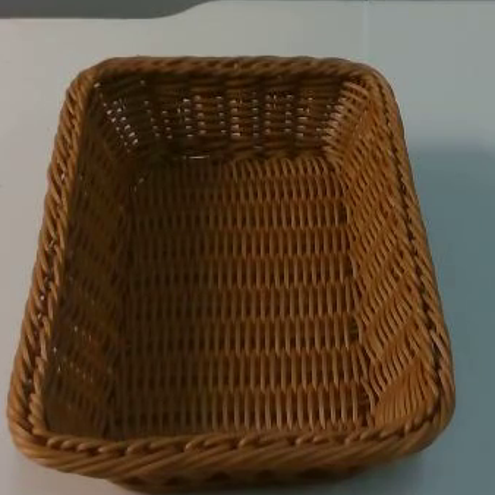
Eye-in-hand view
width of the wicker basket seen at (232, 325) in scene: 19 cm
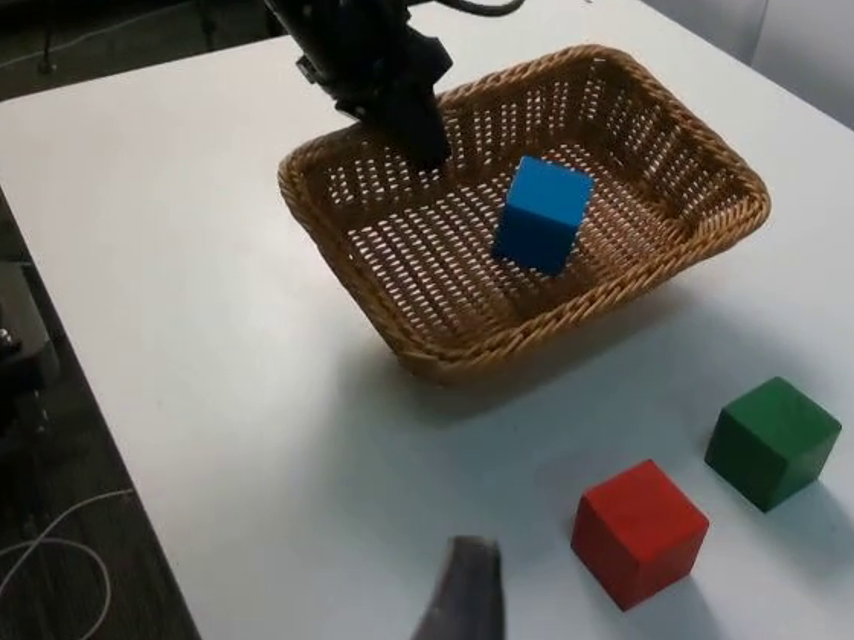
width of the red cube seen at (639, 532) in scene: 7 cm
